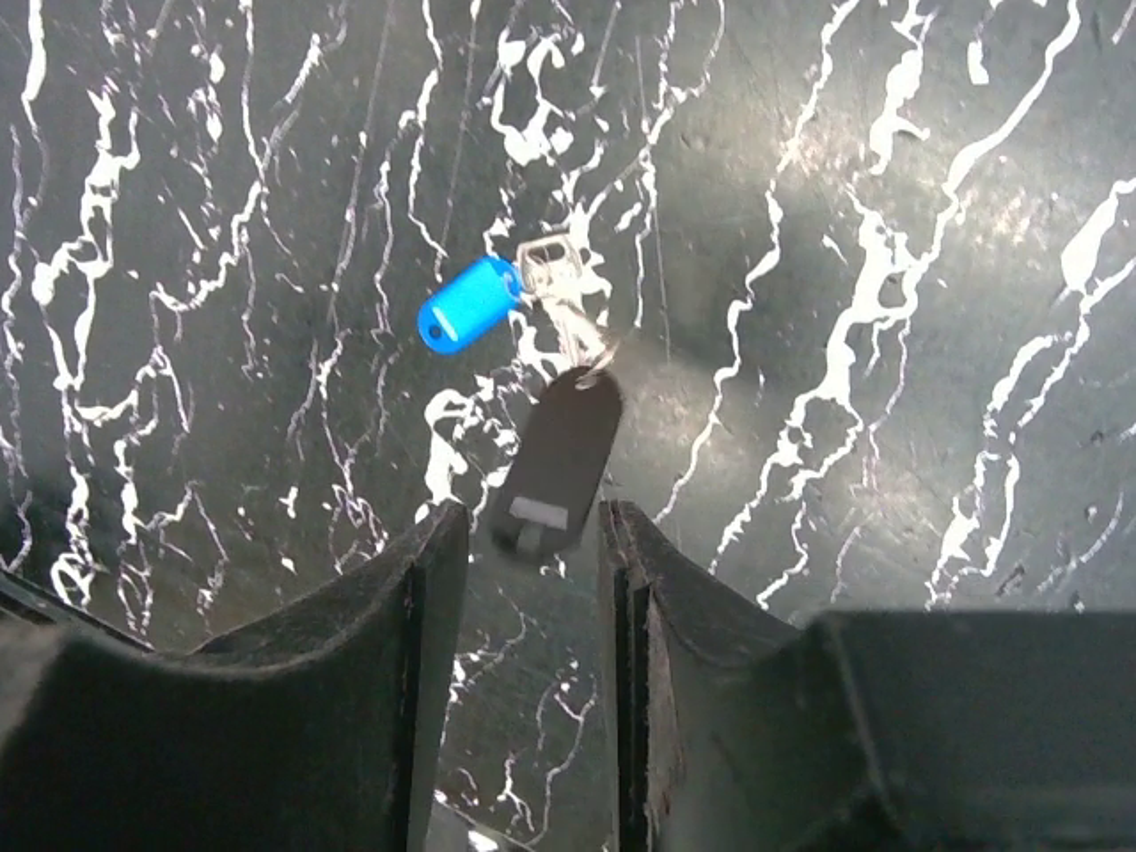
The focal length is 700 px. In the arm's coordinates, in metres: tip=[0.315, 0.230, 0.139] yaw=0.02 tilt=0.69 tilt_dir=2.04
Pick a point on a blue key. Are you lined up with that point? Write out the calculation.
Blue key: pixel (483, 293)
Where the gripper would land if lowered straight down: (650, 395)
Gap right in the picture: about -0.064 m
Gap up in the picture: about 0.036 m
Picture right, in the arm's axes = (cos(yaw), sin(yaw)) = (cos(0.02), sin(0.02)) = (1.000, 0.020)
Picture up, in the arm's axes = (-sin(yaw), cos(yaw)) = (-0.020, 1.000)
Move = gap right * picture right + gap up * picture up = -0.064 * (1.000, 0.020) + 0.036 * (-0.020, 1.000) = (-0.065, 0.035) m
Target = tip + move = (0.315, 0.230) + (-0.065, 0.035) = (0.250, 0.265) m
Distance to move = sqrt((-0.065)^2 + 0.035^2) = 0.074 m
Lined up (within 0.02 m)? 0.074 >= 0.02, so no
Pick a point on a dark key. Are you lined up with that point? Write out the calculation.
Dark key: pixel (586, 400)
Where the gripper would land if lowered straight down: (650, 395)
Gap right in the picture: about -0.023 m
Gap up in the picture: about -0.003 m
Picture right, in the arm's axes = (cos(yaw), sin(yaw)) = (cos(0.02), sin(0.02)) = (1.000, 0.020)
Picture up, in the arm's axes = (-sin(yaw), cos(yaw)) = (-0.020, 1.000)
Move = gap right * picture right + gap up * picture up = -0.023 * (1.000, 0.020) + (-0.003) * (-0.020, 1.000) = (-0.023, -0.003) m
Target = tip + move = (0.315, 0.230) + (-0.023, -0.003) = (0.292, 0.227) m
Distance to move = sqrt((-0.023)^2 + (-0.003)^2) = 0.023 m
Lined up (within 0.02 m)? 0.023 >= 0.02, so no
